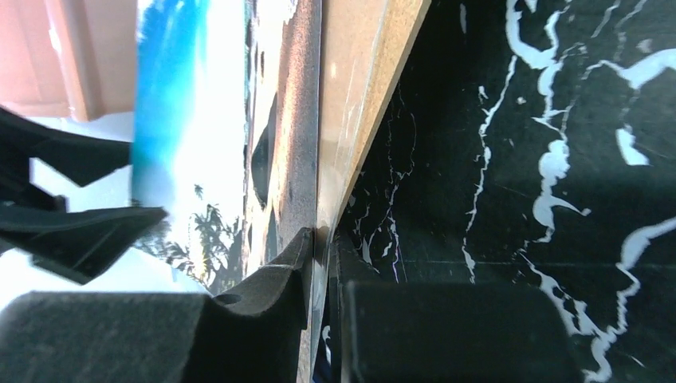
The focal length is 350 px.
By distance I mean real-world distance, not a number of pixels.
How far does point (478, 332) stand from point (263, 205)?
18.8 cm

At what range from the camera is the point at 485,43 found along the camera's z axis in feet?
0.395

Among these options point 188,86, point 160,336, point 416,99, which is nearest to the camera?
point 160,336

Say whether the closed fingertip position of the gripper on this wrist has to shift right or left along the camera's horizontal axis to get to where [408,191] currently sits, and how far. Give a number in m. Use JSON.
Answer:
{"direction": "right", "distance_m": 0.041}

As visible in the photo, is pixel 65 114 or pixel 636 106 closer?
pixel 636 106

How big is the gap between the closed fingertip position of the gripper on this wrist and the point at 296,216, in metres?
0.037

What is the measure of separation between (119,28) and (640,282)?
516 mm

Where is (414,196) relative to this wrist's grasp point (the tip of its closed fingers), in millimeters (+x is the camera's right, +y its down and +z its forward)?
(43, -17, 12)

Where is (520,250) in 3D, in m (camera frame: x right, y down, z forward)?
(0.066, 0.020, 0.124)

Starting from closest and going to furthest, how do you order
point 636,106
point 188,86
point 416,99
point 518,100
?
point 636,106, point 518,100, point 416,99, point 188,86

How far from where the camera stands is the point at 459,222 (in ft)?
0.470

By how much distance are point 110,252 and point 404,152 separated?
267mm

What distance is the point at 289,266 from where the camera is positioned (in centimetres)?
9.7

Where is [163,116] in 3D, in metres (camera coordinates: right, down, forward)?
(-0.154, -0.069, 0.302)

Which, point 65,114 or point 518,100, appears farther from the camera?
point 65,114

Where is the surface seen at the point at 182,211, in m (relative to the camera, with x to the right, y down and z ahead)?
(-0.136, 0.014, 0.300)

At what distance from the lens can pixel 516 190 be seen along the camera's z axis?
0.121m

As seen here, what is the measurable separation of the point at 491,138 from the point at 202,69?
201 millimetres

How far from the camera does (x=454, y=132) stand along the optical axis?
13.7cm

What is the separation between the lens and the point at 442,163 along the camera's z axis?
0.145 meters

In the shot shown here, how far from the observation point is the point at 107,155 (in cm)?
34.1

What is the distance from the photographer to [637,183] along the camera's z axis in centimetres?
9.4

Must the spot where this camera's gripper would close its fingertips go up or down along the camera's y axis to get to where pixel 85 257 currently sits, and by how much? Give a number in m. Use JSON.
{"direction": "down", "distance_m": 0.032}

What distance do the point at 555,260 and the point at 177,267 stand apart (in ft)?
0.986

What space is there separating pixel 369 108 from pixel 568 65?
68 millimetres

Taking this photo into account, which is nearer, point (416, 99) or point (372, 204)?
point (416, 99)

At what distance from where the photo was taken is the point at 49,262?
0.831ft
